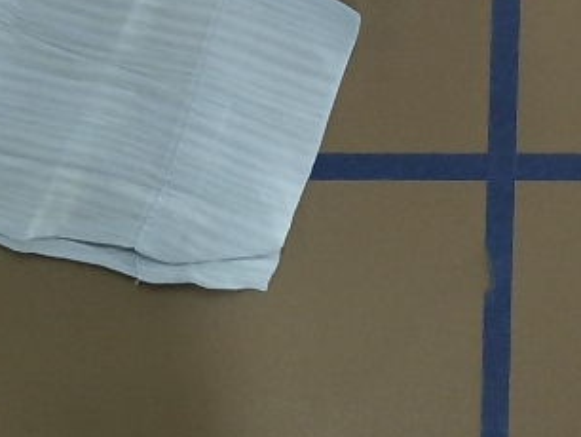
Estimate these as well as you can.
The distance from the camera to the spot at pixel x=86, y=35 comes out to 32cm.
The distance from the camera to the spot at pixel x=559, y=107 comes out to 33cm.
The distance from the camera to the spot at pixel x=257, y=310 comes out to 33cm.
The distance from the camera to the spot at pixel x=114, y=76 comes out to 32cm.
The distance from the camera to the spot at pixel x=181, y=190 comes out to 32cm.
